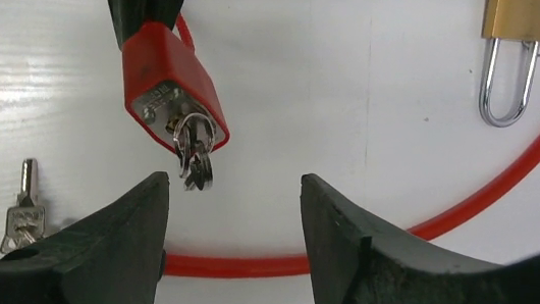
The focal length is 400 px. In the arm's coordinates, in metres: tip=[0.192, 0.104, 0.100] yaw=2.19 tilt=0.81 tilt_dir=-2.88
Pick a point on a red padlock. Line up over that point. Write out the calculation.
Red padlock: pixel (166, 84)
Where the gripper would land: (180, 145)
Error right in the image ≈ -0.029 m
Error up in the image ≈ 0.037 m
Image right, in the arm's axes = (cos(yaw), sin(yaw)) = (cos(2.19), sin(2.19)) = (-0.580, 0.814)
Image up, in the arm's axes = (-sin(yaw), cos(yaw)) = (-0.814, -0.580)
Move = error right · image right + error up · image up = -0.029 · (-0.580, 0.814) + 0.037 · (-0.814, -0.580) = (-0.013, -0.045) m
New position = tip + move = (0.192, 0.104) + (-0.013, -0.045) = (0.179, 0.059) m
Distance to move = √((-0.013)² + (-0.045)²) = 0.047 m
Lined up before moving (within 0.02 m)? 0.047 ≥ 0.02, so no
